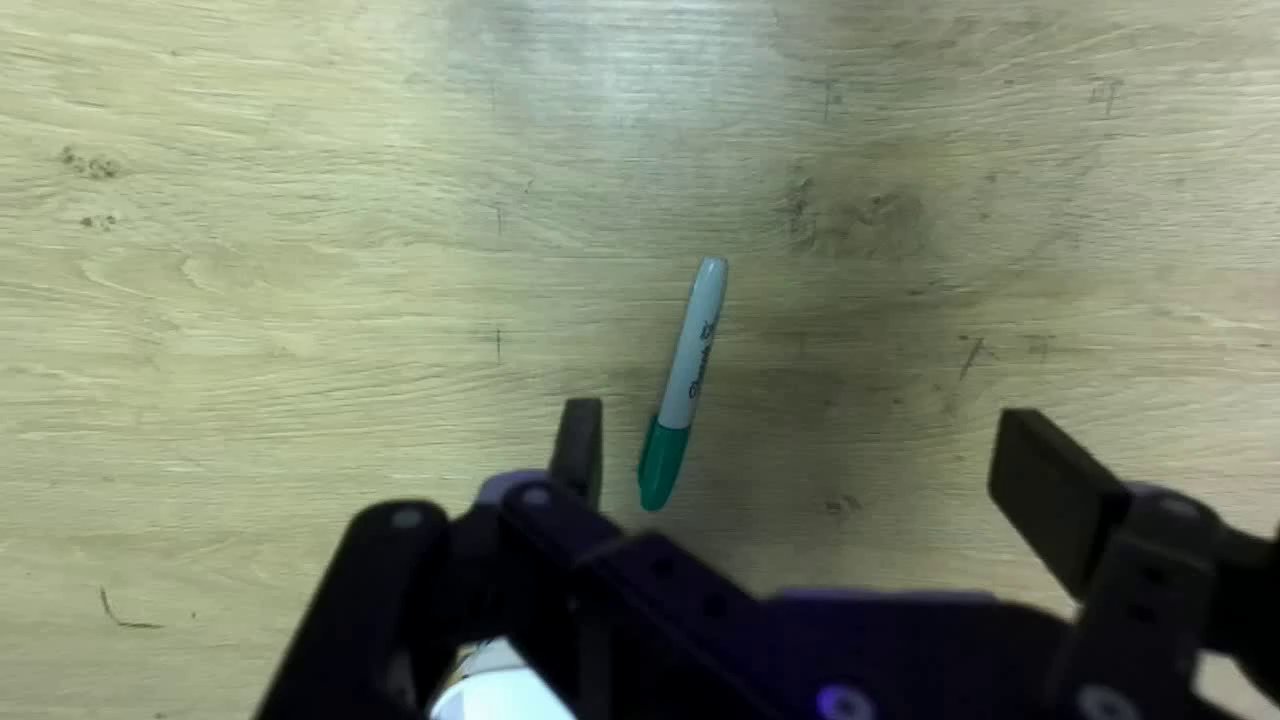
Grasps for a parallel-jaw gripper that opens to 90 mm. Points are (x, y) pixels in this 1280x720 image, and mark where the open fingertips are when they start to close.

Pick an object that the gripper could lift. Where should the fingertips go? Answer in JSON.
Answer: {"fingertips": [[644, 380], [717, 398]]}

